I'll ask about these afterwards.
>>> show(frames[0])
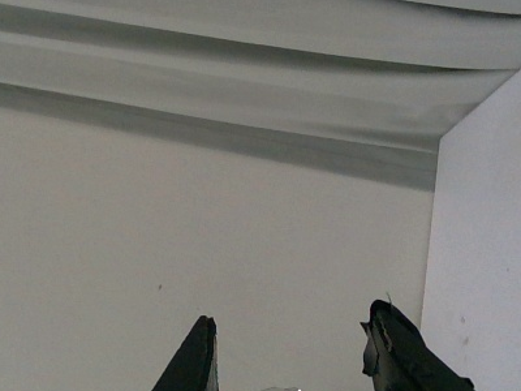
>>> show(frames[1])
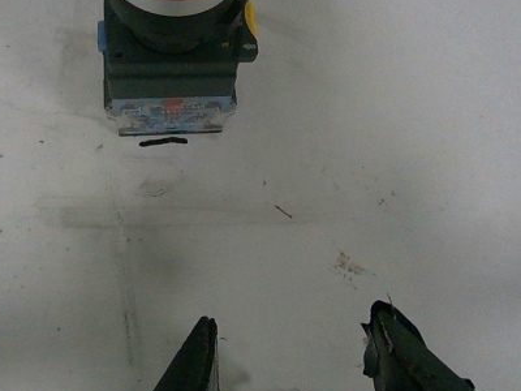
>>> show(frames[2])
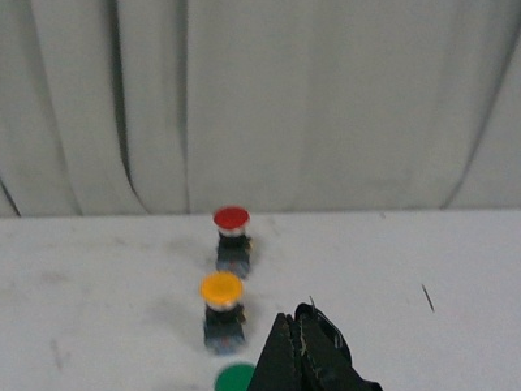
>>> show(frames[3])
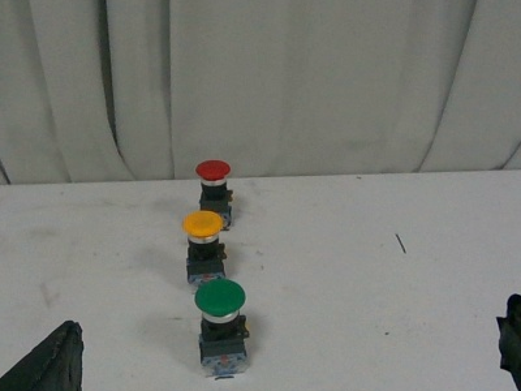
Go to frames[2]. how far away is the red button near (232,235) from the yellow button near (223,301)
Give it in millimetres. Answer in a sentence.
In the real scene, the yellow button near (223,301) and the red button near (232,235) are separated by 114 mm, point to point.
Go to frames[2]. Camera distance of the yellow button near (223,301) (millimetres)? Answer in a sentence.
The camera is separated from the yellow button near (223,301) by 447 mm.
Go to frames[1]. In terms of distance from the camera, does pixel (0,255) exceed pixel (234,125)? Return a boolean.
False
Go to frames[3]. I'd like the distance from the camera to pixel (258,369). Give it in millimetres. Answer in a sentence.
The z-distance from the camera to pixel (258,369) is 427 mm.
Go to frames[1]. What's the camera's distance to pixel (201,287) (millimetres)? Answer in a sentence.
Pixel (201,287) sits 153 mm from the camera.
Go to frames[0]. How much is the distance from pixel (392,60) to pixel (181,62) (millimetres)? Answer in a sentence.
The distance separating pixel (392,60) and pixel (181,62) is roughly 277 mm.
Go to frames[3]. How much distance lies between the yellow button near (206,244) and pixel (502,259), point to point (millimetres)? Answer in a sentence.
Pixel (502,259) lies at a distance from the yellow button near (206,244) of about 317 mm.
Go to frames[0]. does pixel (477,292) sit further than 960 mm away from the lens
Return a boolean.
False
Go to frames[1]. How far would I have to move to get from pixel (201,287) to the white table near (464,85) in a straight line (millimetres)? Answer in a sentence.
The distance of pixel (201,287) from the white table near (464,85) is about 119 mm.
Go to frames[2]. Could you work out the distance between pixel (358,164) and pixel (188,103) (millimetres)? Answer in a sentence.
distance from pixel (358,164) to pixel (188,103) is roughly 221 mm
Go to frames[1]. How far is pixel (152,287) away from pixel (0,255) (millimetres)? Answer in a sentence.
The distance from pixel (152,287) to pixel (0,255) is 44 mm.
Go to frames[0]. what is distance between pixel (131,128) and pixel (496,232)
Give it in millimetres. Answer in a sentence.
The real-world distance between pixel (131,128) and pixel (496,232) is approximately 643 mm.
